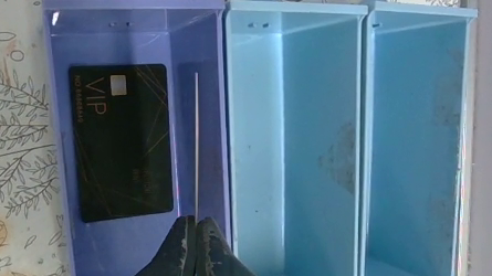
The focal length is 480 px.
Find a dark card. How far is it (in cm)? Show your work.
Location: (117, 92)
Opposite edges: (117, 66), (126, 217)
Size in the image = √((126 - 117)² + (217 - 66)²) = 151 px
Physical size ≈ 8.4 cm
Depth = focal length · physical size / size in the image = 480 · 8.4 / 151 = 26.7 cm
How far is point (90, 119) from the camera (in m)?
0.26
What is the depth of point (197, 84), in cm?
24.0
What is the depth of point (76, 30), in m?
0.24
